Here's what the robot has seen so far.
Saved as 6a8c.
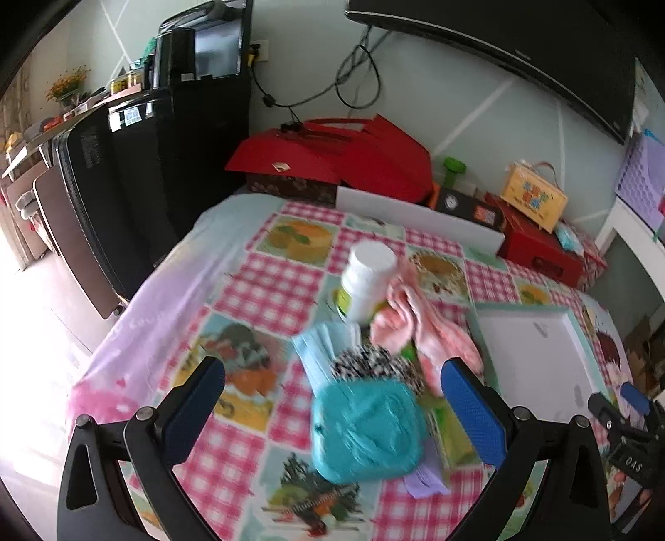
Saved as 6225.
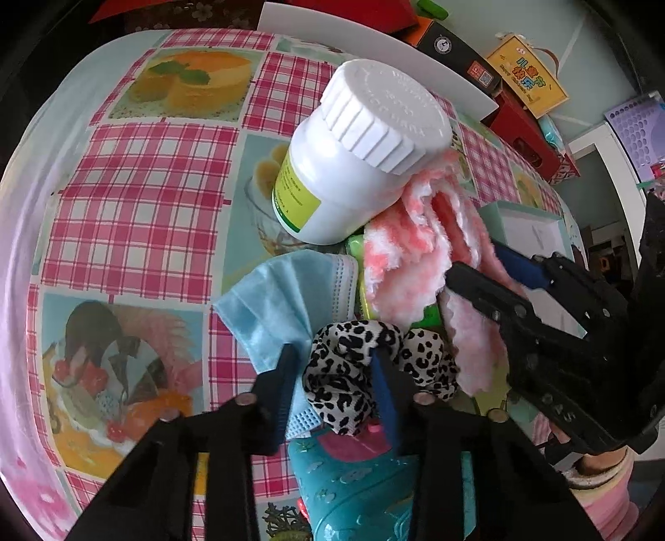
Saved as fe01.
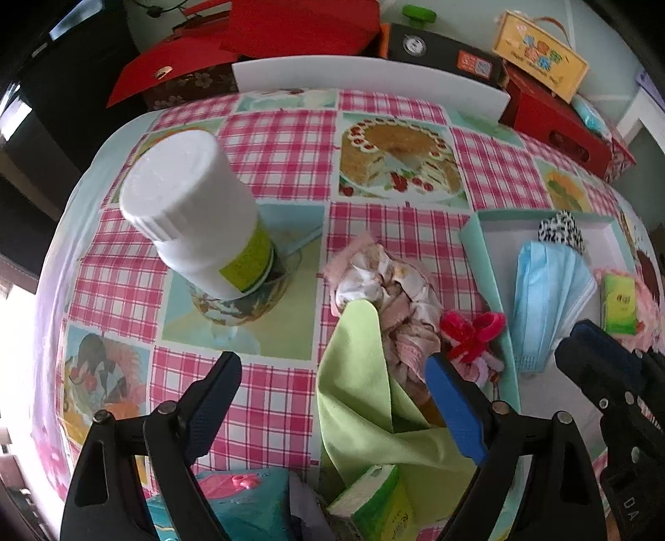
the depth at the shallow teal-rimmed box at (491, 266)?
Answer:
13.9 centimeters
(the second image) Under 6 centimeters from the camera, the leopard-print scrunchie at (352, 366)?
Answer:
no
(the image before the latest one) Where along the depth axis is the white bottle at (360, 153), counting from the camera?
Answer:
7.7 centimeters
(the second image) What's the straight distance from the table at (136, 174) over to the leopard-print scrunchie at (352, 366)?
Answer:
17.4 centimeters
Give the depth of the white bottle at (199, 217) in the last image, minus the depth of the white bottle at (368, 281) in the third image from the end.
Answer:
-18.4 centimeters
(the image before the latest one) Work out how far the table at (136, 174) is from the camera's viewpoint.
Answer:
11.7 centimeters
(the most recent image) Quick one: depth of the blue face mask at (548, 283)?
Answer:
12.0 centimeters
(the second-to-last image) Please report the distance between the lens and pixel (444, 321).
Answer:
13.9 centimeters
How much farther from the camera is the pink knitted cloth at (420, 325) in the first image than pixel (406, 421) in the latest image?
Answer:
13.9 centimeters
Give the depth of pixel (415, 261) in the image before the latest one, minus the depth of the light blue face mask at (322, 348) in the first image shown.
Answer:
-14.6 centimeters
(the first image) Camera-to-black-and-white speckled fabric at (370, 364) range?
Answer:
24.7 centimeters
